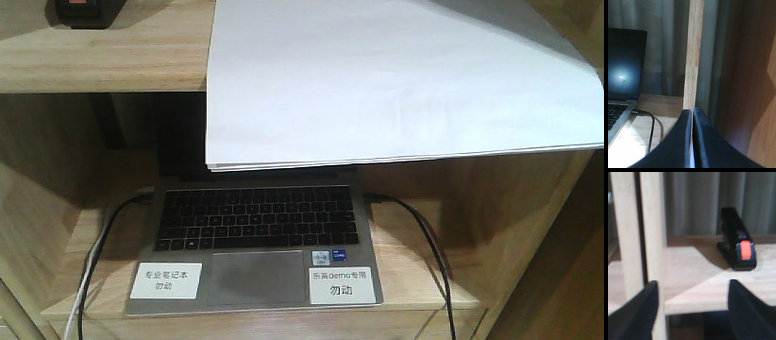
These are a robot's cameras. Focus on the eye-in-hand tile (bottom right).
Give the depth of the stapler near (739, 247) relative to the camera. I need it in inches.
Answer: around 11.6 inches
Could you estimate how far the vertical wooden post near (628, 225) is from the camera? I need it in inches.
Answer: around 6.8 inches
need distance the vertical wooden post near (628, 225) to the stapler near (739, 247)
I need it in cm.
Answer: around 19.1 centimeters
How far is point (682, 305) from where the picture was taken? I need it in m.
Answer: around 0.230 meters
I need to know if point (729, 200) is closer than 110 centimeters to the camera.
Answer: yes
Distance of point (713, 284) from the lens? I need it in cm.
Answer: around 26.9 centimeters
